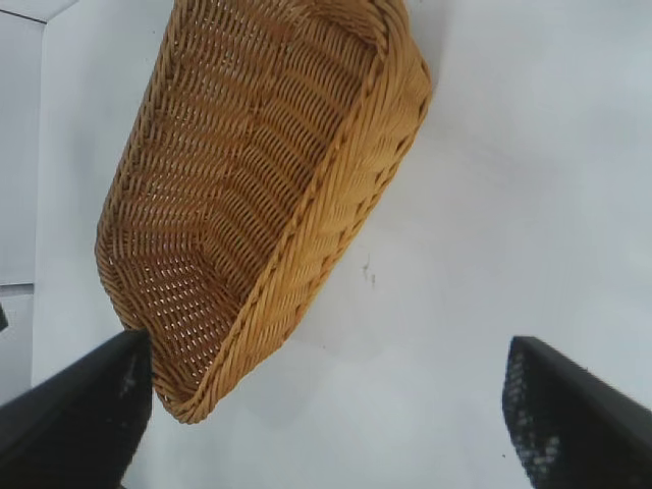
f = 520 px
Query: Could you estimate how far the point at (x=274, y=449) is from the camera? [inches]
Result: About 14.8 in.
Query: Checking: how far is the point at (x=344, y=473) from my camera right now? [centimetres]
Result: About 33.4 cm.
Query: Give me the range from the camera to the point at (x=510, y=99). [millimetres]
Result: About 276 mm.
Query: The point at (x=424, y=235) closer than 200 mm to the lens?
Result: No.
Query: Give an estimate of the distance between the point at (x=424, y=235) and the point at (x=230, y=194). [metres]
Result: About 0.170 m.
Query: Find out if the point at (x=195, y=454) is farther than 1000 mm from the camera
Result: No.
